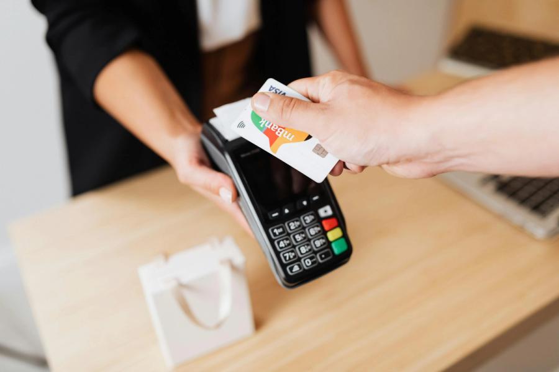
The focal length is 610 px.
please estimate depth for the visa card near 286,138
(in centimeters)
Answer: 51.6 cm
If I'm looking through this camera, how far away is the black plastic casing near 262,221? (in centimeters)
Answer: 54.7 cm
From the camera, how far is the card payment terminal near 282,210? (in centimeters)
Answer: 55.4 cm
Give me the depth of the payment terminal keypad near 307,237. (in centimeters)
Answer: 55.4 cm
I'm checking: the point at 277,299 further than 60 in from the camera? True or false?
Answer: false
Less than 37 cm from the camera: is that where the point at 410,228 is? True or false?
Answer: false
